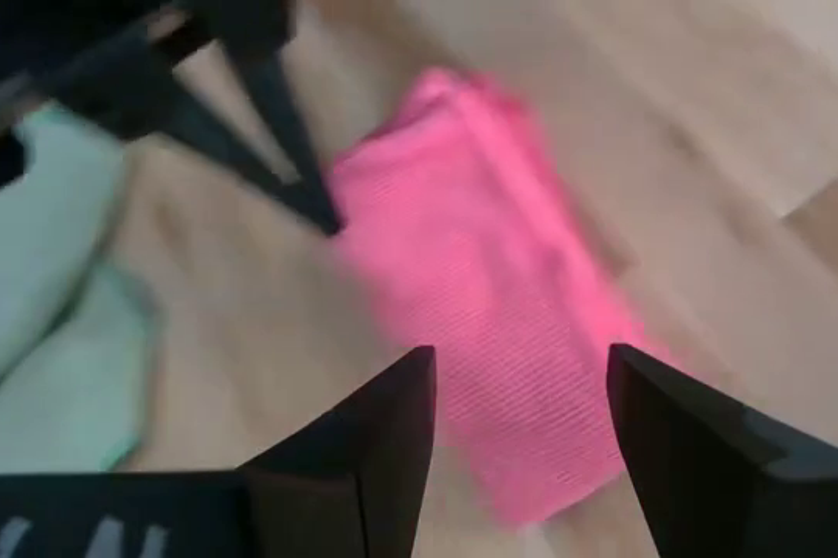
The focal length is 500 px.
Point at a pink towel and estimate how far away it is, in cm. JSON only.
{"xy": [461, 247], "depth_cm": 20.9}
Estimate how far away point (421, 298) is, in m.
0.214
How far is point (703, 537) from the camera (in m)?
0.069
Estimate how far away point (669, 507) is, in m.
0.078
